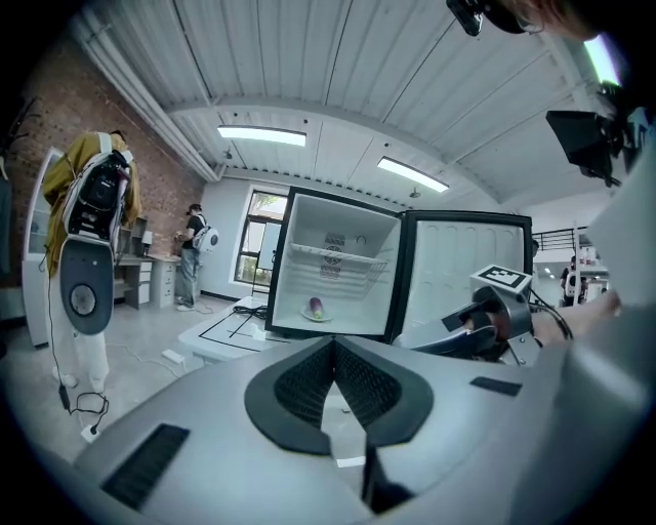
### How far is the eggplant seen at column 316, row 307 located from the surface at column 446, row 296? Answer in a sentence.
They're about 45.7 cm apart.

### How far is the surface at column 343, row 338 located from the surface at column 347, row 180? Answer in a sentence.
They're about 348.0 cm apart.

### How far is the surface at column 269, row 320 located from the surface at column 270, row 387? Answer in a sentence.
They're about 44.0 cm apart.

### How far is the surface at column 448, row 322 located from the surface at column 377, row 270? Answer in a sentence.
They're about 50.5 cm apart.

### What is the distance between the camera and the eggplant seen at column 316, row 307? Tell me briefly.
59.8 cm from the camera.

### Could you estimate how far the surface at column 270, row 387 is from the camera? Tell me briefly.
About 5.1 cm.

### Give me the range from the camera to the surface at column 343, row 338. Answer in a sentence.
I'd estimate 10.1 cm.

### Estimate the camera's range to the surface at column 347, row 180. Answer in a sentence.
It's about 307.2 cm away.

